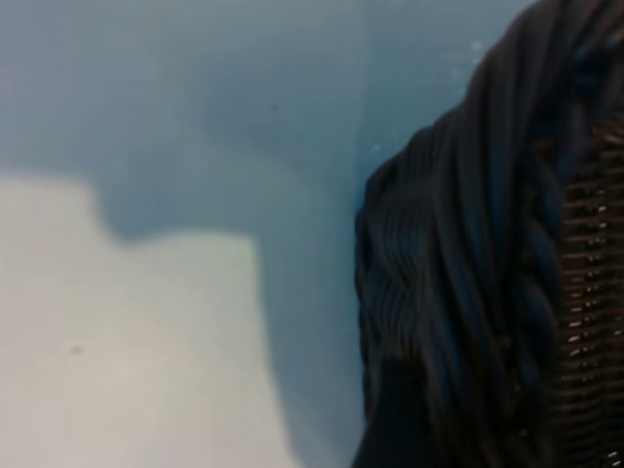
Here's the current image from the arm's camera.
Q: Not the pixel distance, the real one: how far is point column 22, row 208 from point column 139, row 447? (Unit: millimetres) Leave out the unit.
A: 64
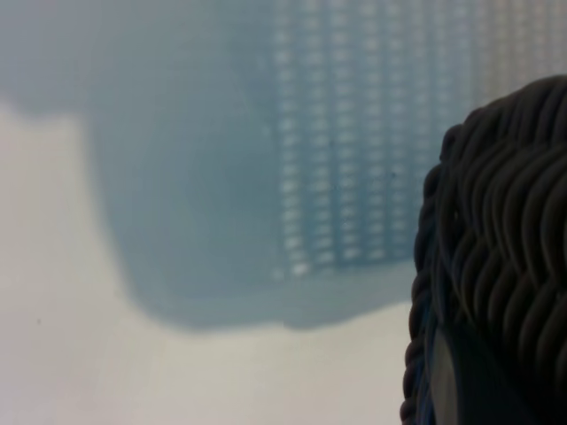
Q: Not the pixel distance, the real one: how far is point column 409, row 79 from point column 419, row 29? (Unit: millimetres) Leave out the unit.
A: 19
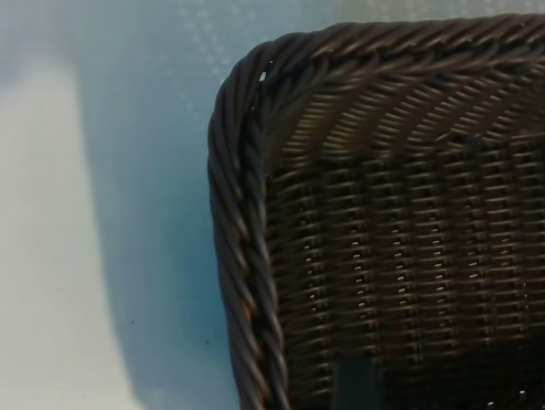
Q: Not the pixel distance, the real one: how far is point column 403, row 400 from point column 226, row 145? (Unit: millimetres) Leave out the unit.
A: 156
